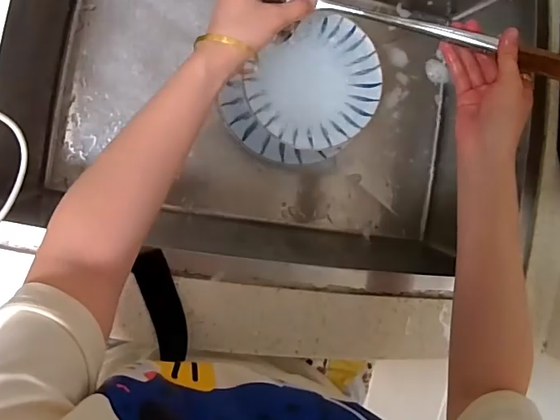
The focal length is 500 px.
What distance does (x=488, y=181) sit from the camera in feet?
1.240

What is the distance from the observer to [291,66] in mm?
594

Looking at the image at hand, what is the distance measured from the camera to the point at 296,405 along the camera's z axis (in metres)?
0.305

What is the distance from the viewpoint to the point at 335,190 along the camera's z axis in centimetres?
69.9

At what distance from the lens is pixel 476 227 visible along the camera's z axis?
15.08 inches

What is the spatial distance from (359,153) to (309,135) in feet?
0.385

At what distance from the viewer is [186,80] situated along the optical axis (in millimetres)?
371

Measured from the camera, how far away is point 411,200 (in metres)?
0.709

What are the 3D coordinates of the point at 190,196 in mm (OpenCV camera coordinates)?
(-120, -17, 668)

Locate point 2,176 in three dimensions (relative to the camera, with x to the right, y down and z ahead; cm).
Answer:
(-25.8, -2.6, 41.6)

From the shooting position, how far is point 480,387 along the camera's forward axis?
36.5 cm

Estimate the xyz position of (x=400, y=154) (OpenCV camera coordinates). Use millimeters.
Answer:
(172, -78, 702)

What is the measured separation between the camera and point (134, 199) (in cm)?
31.8
